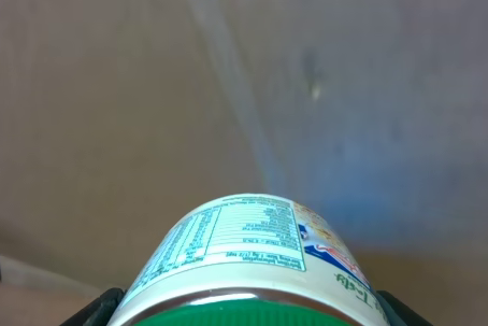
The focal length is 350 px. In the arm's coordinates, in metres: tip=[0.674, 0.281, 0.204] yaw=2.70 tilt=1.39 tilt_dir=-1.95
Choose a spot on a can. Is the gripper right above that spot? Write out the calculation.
Can: pixel (254, 256)
Where the gripper would land: (250, 308)
Gap right in the image: about 0.009 m
Gap up in the image: about -0.006 m, ignoring height (the point only appears above the landing spot because of the viewpoint)
Image right, in the arm's axes = (cos(yaw), sin(yaw)) = (cos(2.70), sin(2.70)) = (-0.904, 0.427)
Image up, in the arm's axes = (-sin(yaw), cos(yaw)) = (-0.427, -0.904)
Move = gap right * image right + gap up * image up = 0.009 * (-0.904, 0.427) + (-0.006) * (-0.427, -0.904) = (-0.006, 0.009) m
Goal = tip + move = (0.674, 0.281) + (-0.006, 0.009) = (0.668, 0.290) m
Length of the move = sqrt((-0.006)^2 + 0.009^2) = 0.011 m
Lined up (within 0.02 m)? 0.011 < 0.02, so yes
